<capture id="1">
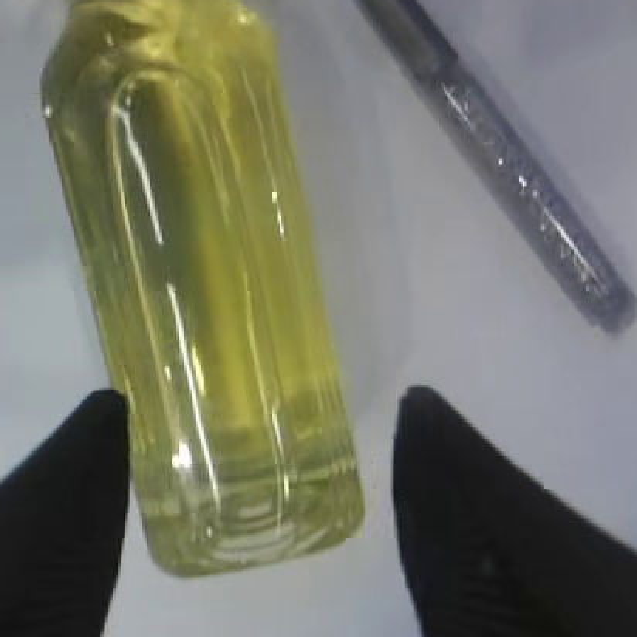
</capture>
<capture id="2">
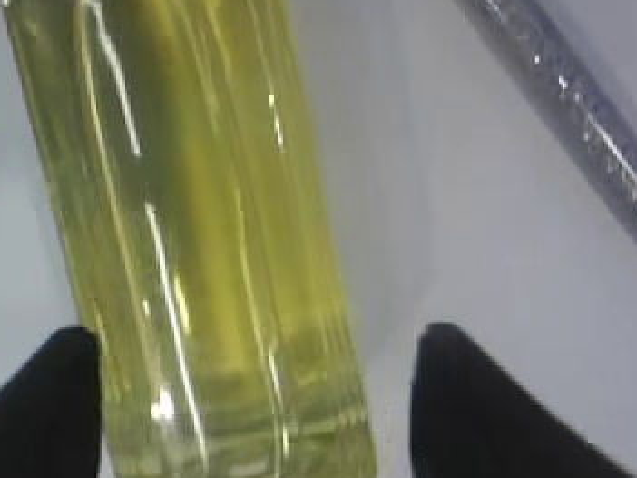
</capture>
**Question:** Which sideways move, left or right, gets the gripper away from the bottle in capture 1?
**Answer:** right

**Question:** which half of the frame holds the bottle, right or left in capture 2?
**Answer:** left

